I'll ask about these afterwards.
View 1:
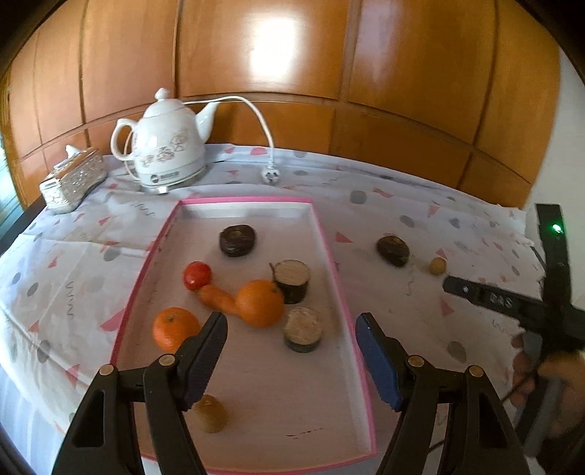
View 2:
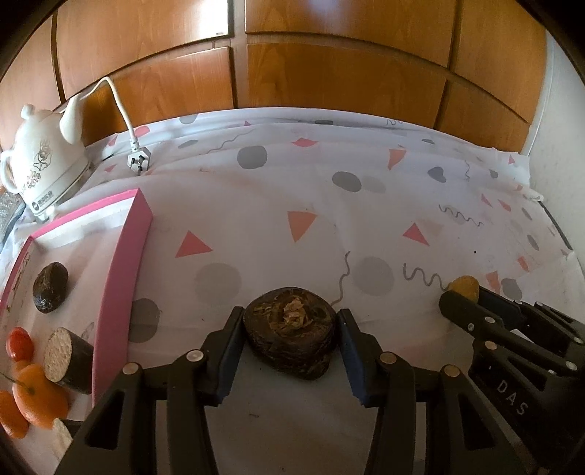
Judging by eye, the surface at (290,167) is 9 inches from the camera.
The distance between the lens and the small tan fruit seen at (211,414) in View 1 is 4 inches.
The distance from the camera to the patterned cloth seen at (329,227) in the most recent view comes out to 7 inches.
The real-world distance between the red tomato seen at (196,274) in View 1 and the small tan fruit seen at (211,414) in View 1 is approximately 5 inches.
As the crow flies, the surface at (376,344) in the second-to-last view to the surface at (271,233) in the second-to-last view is 8 inches.
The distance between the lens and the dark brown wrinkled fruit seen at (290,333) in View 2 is 4 inches.
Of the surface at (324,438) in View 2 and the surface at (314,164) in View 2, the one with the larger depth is the surface at (314,164) in View 2.
